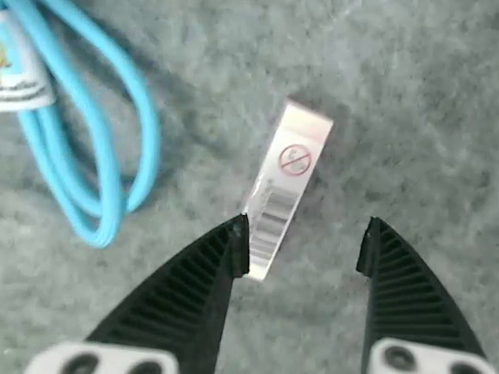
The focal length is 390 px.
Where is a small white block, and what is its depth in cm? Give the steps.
Pixel: (283, 187)
Edges: (254, 183), (299, 201)
Size in pixels = √((299 - 254)² + (201 - 183)²) = 48 px
Actual size ≈ 1.9 cm
Depth = focal length · actual size / size in pixels = 390 · 1.9 / 48 = 15.4 cm
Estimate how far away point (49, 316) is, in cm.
16.2
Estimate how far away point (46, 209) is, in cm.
15.2
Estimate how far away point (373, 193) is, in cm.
15.3
